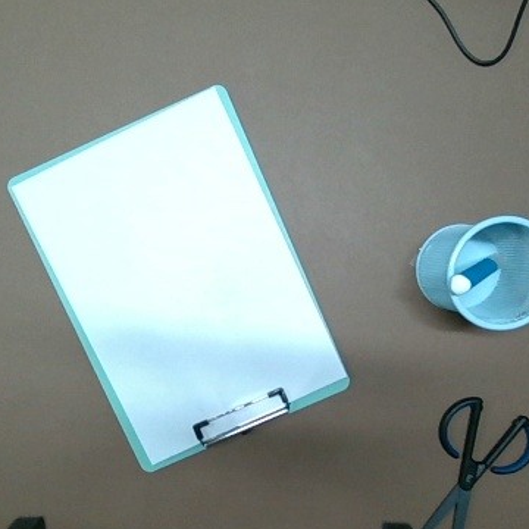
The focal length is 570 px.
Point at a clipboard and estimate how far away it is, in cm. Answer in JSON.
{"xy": [156, 229], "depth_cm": 53.5}
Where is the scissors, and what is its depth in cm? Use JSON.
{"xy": [473, 469], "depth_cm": 55.7}
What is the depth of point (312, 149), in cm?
52.8
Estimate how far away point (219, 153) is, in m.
0.53
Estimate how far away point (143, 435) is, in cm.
55.7
